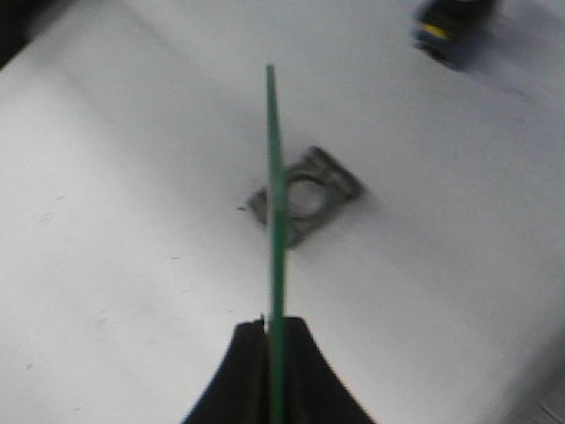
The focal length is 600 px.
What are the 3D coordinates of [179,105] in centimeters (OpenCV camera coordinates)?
(-6.6, -6.8, 38.1)

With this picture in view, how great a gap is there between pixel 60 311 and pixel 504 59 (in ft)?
0.97

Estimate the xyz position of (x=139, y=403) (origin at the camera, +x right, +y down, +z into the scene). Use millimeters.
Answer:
(-79, 105, 329)

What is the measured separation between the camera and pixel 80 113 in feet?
1.29

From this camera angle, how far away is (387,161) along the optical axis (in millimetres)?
343

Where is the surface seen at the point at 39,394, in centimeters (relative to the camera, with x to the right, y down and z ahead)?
(-13.9, 10.4, 34.2)

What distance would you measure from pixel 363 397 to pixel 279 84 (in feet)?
0.62

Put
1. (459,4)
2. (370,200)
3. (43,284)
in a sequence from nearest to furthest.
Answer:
(459,4), (370,200), (43,284)

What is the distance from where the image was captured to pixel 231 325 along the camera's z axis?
1.090ft

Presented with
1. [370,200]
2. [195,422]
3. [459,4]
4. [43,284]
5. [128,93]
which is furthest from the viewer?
[128,93]

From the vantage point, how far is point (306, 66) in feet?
1.22

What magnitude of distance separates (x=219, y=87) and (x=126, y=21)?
91 mm

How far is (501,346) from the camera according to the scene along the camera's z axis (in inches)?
11.96

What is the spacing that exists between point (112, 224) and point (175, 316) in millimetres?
72

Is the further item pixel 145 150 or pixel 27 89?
pixel 27 89

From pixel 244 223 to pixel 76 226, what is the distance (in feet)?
0.35

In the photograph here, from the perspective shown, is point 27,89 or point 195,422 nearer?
point 195,422

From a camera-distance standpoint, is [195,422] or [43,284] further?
[43,284]

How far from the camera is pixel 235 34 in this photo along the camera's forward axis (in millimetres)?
388

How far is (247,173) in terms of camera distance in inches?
14.09

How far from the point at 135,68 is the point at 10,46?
0.10 m

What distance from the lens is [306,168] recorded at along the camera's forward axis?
0.34 meters

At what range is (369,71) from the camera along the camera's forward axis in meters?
0.36
